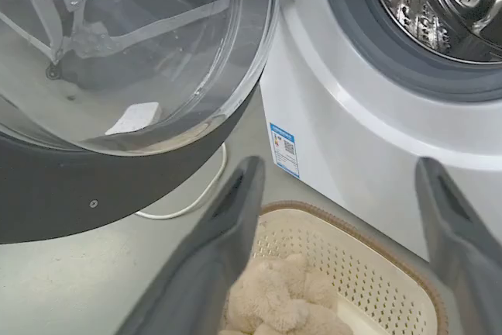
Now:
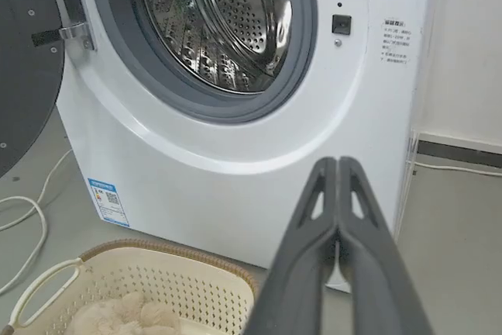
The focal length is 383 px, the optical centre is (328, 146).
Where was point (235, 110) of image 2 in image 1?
[457, 85]
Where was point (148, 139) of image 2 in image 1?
[340, 98]
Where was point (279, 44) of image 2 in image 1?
out of view
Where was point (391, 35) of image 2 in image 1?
out of view
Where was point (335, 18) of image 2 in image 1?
out of view
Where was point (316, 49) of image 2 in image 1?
out of view
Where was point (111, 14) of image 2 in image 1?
out of view
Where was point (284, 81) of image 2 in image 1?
out of view
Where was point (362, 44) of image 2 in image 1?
out of view
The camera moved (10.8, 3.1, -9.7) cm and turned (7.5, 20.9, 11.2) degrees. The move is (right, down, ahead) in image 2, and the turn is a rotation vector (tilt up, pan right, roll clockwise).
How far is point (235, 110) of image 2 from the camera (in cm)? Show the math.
In image 1: (457, 85)
Lens distortion: small
Corrected for the turn = (457, 85) rotated by (-7.5, -20.9, -11.2) degrees = (304, 128)
Parallax in x = 304 - 235 = 69 px
Pixels from centre = 304 - 328 = -24 px
Depth = (focal length * move right - pixels from centre * move ahead) / parallax = (383 * 10.8 - (-24) * (-9.7)) / 69 = (4136.4 - 232.8) / 69 = 3903.6 / 69 = 56.6 cm
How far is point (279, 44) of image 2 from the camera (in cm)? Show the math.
In image 1: out of view, so can't triangulate
Estimated depth: about 86.9 cm
